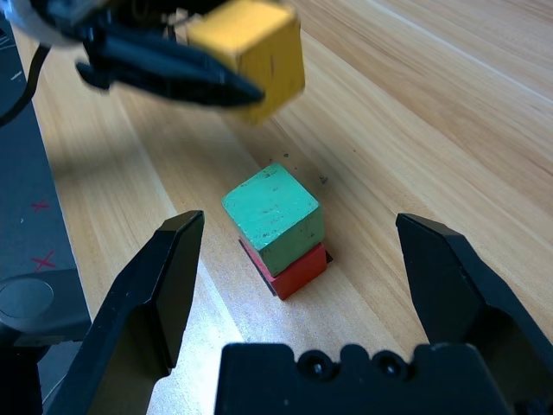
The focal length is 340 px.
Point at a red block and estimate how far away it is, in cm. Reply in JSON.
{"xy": [306, 268], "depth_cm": 21.6}
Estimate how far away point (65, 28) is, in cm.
15.6
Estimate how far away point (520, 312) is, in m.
0.077
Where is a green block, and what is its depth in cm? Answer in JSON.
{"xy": [277, 215], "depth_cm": 17.7}
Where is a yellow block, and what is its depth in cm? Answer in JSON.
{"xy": [251, 35], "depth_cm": 15.2}
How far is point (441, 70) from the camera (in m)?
0.325
